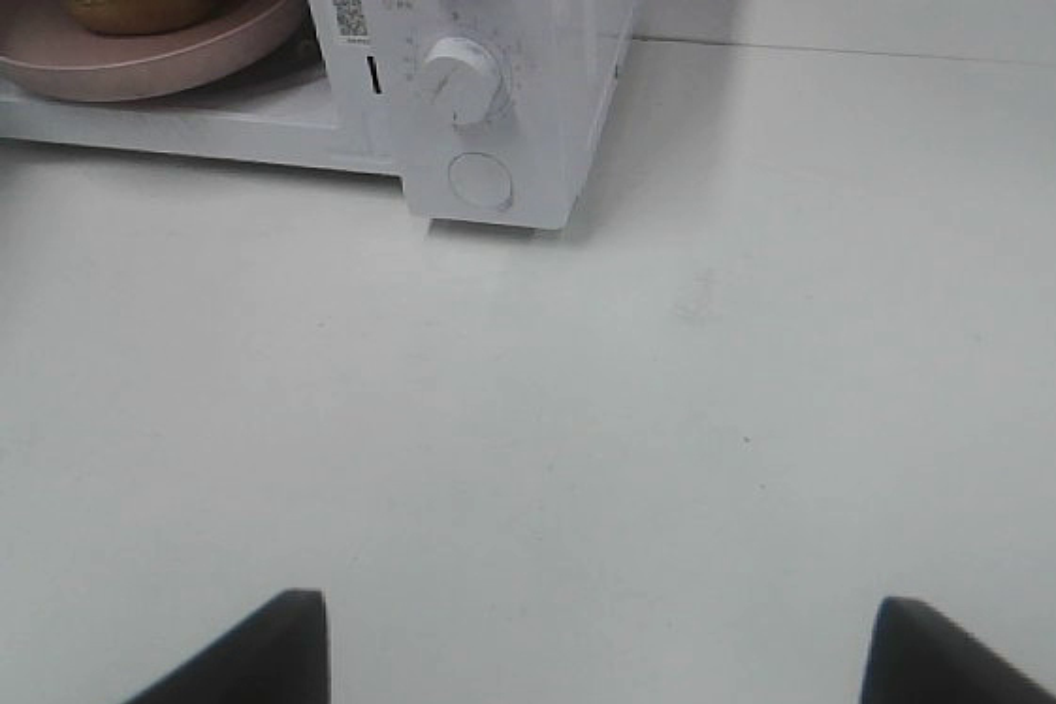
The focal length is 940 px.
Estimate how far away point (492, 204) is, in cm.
51.2
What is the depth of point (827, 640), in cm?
37.8
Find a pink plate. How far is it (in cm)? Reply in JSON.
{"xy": [31, 36], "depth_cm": 60.9}
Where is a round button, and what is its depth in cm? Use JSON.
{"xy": [462, 83], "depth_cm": 44.2}
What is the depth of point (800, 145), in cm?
59.2
